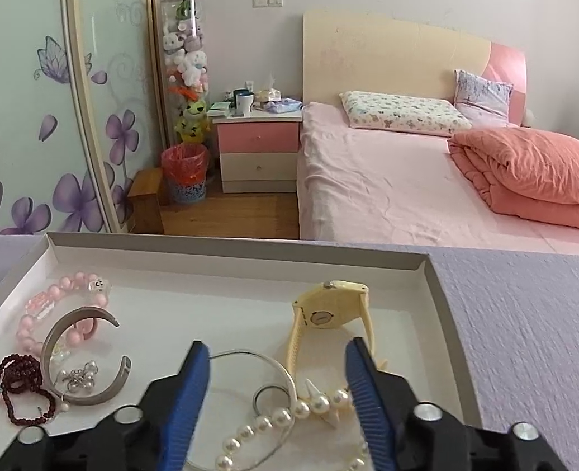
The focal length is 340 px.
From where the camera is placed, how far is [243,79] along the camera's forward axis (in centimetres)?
193.3

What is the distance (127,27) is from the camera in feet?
4.634

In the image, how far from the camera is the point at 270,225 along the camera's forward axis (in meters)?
1.694

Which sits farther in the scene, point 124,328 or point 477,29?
point 477,29

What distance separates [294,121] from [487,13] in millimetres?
1512

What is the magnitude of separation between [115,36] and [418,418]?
1843mm

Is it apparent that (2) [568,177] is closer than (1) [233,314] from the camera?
No

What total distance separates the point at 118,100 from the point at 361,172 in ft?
3.936

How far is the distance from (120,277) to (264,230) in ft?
4.594

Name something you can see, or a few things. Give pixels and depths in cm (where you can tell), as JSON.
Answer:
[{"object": "red bin", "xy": [184, 172], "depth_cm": 174.0}, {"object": "pink bed", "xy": [391, 188], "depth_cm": 108.5}, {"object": "nightstand", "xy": [257, 149], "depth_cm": 182.4}, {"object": "pearl bracelet", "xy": [296, 451]}, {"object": "yellow watch", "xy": [330, 314], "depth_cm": 21.1}, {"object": "tray", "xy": [447, 323], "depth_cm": 19.1}]

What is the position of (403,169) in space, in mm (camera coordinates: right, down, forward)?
(423, -250, 1222)

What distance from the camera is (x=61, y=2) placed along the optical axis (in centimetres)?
87.6

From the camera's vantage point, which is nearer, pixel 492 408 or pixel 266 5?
pixel 492 408

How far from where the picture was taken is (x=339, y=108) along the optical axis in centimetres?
186.2

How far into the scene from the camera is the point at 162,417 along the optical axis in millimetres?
71

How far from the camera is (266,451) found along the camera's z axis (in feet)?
0.475

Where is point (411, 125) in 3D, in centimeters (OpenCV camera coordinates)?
(59.6, -54.2, 155.5)

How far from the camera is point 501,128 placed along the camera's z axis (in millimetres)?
1123
